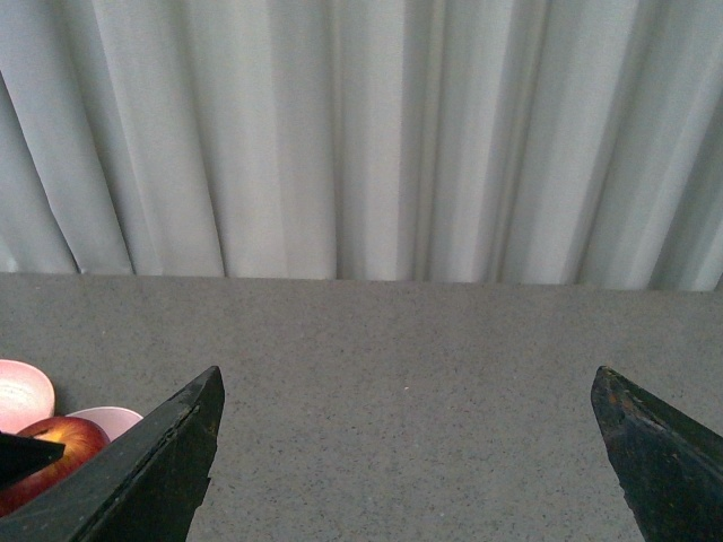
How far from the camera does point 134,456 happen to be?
7.0 centimetres

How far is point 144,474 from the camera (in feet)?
0.227

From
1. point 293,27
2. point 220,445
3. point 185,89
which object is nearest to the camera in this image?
point 220,445

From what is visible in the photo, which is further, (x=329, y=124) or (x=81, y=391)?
(x=329, y=124)

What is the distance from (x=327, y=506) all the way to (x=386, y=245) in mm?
393

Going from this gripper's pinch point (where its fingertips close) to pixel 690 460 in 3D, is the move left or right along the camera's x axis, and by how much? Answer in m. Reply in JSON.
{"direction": "right", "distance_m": 0.046}

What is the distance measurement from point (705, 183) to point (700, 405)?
333 mm

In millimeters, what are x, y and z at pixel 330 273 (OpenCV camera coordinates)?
(-49, -4, 705)

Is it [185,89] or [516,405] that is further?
[185,89]

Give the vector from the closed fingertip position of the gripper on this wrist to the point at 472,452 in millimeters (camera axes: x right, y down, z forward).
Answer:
(97, 145, 326)

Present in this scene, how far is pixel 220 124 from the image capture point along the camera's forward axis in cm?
58.7

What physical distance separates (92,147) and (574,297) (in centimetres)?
71.0

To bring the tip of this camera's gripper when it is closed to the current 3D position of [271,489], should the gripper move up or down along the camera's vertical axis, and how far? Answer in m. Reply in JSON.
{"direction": "down", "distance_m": 0.164}

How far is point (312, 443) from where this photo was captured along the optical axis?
434 millimetres

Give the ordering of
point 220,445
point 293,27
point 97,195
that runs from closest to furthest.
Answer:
point 220,445, point 293,27, point 97,195

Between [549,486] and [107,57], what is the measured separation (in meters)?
0.651

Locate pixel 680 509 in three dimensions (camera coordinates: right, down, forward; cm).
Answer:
(5.4, 3.9, 7.5)

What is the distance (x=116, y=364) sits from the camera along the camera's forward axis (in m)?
0.531

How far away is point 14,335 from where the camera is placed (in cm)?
57.4

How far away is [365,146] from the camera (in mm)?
608

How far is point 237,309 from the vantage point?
24.54 inches

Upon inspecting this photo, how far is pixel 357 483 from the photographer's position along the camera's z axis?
39.8 centimetres

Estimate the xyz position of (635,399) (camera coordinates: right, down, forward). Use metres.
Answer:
(0.053, 0.024, 0.086)

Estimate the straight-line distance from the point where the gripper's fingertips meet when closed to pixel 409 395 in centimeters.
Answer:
40.4

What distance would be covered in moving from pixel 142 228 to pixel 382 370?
16.58 inches

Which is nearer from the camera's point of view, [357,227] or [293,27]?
[293,27]

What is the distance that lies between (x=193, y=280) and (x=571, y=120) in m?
0.581
